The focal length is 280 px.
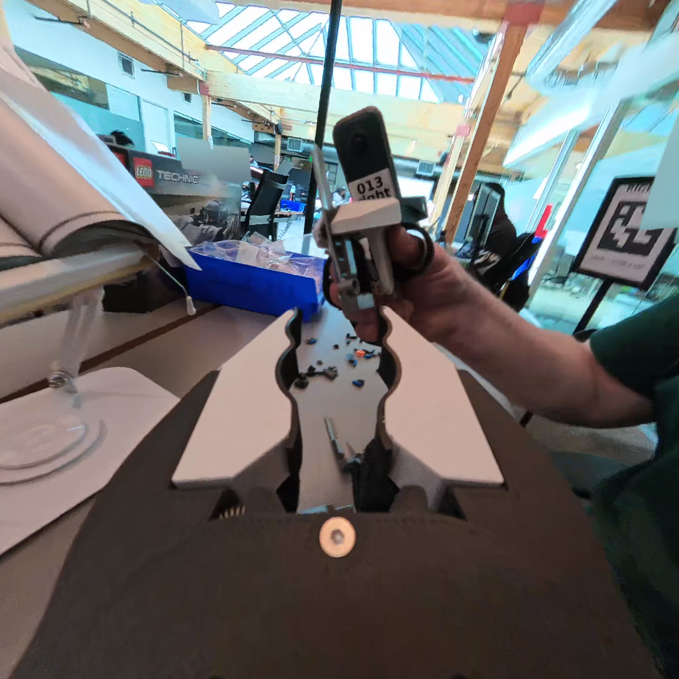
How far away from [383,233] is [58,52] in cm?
804.2

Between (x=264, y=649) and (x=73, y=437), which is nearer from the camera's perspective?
(x=264, y=649)

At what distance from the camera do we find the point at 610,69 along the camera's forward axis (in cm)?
330.3

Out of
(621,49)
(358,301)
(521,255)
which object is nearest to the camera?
(358,301)

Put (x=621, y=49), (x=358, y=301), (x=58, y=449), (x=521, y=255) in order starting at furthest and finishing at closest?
1. (x=621, y=49)
2. (x=521, y=255)
3. (x=58, y=449)
4. (x=358, y=301)

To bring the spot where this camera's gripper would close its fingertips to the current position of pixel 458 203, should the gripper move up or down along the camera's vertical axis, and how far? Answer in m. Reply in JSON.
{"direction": "up", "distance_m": 1.755}

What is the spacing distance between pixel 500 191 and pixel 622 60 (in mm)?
3375

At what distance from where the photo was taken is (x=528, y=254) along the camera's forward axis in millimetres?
1871

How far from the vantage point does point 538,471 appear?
63 mm

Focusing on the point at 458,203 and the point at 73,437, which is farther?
the point at 458,203

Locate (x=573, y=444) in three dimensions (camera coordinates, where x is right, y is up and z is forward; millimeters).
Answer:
(1293, -577, 1574)

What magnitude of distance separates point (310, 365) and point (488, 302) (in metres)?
0.281

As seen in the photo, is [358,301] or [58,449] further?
[58,449]

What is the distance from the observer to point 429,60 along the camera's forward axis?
4754 millimetres

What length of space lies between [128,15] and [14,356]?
737.8 cm

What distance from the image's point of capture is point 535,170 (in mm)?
4898

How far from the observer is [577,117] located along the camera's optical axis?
375.4 centimetres

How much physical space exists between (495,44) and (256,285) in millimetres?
4950

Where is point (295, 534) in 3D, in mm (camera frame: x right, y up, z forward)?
(-8, -34, 49)

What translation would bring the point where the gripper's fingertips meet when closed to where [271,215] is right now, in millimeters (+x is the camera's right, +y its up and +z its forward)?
(-639, 1151, 2521)

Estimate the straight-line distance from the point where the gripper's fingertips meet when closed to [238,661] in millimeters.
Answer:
129

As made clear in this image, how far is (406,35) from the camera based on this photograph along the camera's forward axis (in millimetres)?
4585

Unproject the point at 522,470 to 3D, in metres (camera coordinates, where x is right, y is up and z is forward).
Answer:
(0.041, -0.029, 0.063)

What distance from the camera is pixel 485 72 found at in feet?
13.344

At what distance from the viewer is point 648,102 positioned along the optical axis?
113.04 inches

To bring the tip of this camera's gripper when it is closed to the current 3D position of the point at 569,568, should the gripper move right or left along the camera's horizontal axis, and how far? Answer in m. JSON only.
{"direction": "right", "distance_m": 0.039}

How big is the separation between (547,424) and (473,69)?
557.1cm
